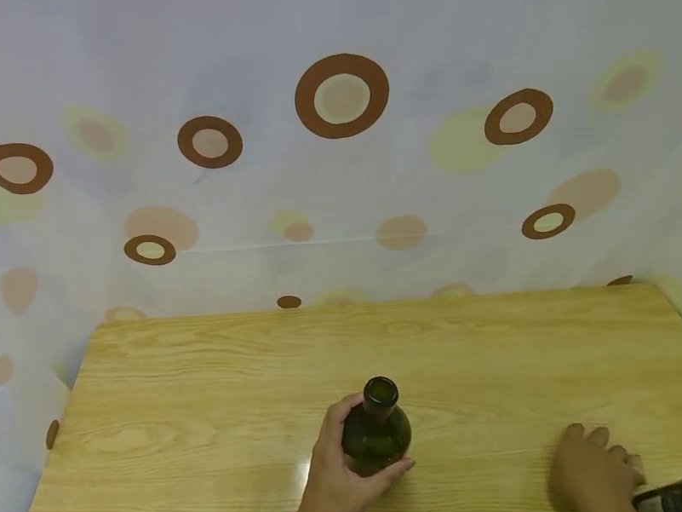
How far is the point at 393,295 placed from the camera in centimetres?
75.4

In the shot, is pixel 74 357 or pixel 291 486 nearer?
pixel 291 486

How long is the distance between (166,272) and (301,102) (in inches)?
14.78

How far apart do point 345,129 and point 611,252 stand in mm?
502

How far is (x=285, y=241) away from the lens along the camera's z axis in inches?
24.56

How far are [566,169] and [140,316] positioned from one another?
718 millimetres

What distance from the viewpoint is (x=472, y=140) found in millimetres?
519

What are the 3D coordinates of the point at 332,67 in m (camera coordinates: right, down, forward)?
(-0.009, -0.209, 0.424)

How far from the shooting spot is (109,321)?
73.0cm

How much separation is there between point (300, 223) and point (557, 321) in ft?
1.524

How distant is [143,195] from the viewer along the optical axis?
522 millimetres

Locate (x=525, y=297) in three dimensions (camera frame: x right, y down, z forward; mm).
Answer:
(316, 80, 765)

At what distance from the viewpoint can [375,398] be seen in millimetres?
360

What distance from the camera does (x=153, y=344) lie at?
0.703m

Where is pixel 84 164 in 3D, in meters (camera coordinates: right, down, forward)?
(-0.304, -0.122, 0.475)

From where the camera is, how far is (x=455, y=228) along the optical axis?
2.115ft

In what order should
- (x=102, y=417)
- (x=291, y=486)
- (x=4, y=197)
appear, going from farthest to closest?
(x=102, y=417) > (x=291, y=486) > (x=4, y=197)

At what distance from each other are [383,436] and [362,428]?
0.084 ft

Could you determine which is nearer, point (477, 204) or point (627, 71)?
point (627, 71)

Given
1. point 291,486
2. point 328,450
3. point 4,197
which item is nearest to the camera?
point 328,450

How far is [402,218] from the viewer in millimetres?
616

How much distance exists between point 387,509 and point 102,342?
53.9 centimetres

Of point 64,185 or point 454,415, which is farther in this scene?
point 454,415
